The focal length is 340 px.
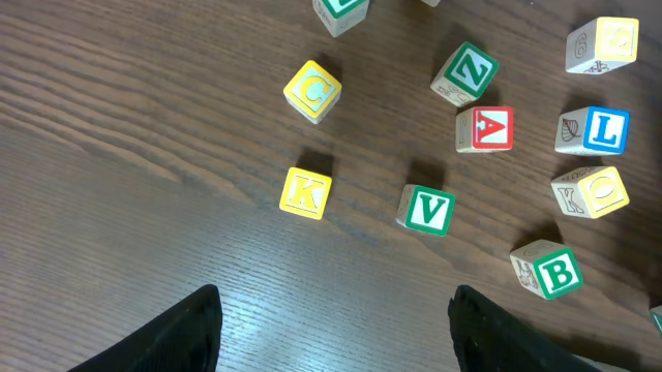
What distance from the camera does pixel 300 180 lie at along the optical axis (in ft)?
0.750

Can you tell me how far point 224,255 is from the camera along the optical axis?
0.258 meters

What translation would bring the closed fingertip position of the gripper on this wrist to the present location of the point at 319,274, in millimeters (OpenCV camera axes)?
(-10, 34, 165)

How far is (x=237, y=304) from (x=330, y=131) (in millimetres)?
152

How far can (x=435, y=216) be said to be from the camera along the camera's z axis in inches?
9.11

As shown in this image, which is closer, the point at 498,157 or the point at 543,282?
the point at 543,282

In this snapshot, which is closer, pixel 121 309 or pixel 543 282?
pixel 543 282

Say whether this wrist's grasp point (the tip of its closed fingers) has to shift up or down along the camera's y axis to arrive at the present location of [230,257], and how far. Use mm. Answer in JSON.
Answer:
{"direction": "down", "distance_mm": 21}

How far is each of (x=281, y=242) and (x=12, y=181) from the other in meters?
0.210

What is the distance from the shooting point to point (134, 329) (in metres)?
0.258

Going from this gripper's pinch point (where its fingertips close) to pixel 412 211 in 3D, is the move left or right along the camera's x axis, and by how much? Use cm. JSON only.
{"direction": "right", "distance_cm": 5.5}

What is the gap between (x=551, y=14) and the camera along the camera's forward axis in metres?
0.262

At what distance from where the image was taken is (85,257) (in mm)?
256

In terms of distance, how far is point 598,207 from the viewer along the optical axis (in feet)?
0.770

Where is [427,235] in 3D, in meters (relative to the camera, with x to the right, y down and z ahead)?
(0.073, 0.038, 0.262)

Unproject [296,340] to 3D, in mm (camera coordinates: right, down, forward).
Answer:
(-29, 120, 261)

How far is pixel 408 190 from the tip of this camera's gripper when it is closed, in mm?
164

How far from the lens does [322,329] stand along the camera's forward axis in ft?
0.858

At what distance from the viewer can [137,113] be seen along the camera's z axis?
255 mm

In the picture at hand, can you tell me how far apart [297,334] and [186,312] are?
20.5 centimetres

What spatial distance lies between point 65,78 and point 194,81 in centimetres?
9.8

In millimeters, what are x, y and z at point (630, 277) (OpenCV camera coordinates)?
(238, 73, 267)

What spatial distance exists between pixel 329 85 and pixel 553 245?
19.9cm

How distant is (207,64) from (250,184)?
0.320 ft

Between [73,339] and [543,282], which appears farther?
[73,339]
